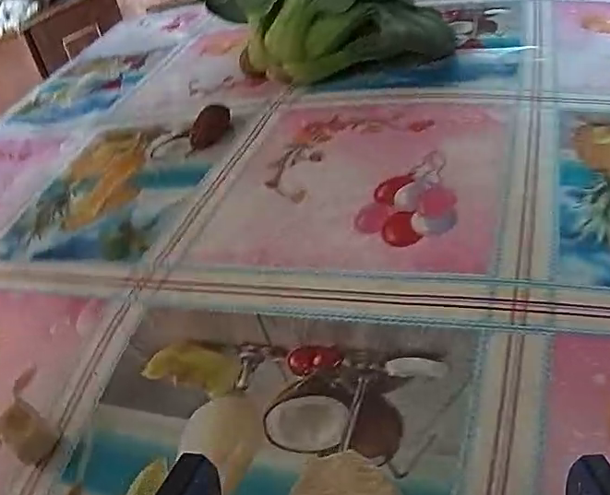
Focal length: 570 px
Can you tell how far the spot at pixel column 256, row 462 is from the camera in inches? Close to 6.0 in.
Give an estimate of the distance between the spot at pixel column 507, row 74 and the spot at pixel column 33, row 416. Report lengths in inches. Around 11.1 in, point to point.
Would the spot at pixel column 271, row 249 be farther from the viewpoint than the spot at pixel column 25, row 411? yes
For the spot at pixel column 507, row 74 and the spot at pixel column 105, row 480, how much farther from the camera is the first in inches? I'd say 5.3 in.
